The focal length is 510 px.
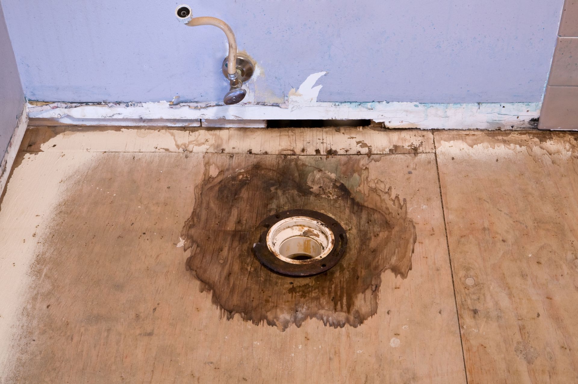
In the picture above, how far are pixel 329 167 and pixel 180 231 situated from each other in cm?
41

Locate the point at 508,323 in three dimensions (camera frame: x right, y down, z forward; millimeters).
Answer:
(430, 256, 997)

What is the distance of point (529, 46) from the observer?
124 cm

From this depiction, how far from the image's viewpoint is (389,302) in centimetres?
103

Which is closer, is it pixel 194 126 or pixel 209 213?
pixel 209 213

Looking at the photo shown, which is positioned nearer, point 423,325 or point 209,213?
point 423,325

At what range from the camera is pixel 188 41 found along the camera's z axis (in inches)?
49.4

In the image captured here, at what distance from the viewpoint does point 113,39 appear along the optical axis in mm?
1256

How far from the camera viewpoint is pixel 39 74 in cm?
133

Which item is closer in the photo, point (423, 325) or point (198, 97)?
point (423, 325)

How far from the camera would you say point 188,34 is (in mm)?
1244

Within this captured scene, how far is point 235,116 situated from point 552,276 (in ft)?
2.80

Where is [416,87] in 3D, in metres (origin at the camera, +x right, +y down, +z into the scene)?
(0.33, -0.27, 1.33)

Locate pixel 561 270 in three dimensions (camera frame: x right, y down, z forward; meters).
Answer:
(0.58, 0.17, 1.08)

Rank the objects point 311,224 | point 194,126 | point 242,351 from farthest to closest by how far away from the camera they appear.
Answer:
point 194,126 → point 311,224 → point 242,351

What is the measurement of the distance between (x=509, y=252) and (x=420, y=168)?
0.99ft

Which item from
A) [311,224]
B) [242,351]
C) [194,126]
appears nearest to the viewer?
[242,351]

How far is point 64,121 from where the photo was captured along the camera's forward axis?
1397mm

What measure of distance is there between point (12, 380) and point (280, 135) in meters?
0.83

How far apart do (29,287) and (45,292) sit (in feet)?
0.13

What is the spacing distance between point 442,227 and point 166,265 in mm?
622

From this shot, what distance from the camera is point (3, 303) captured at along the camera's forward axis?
104 cm

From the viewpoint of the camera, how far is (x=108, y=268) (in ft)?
3.58
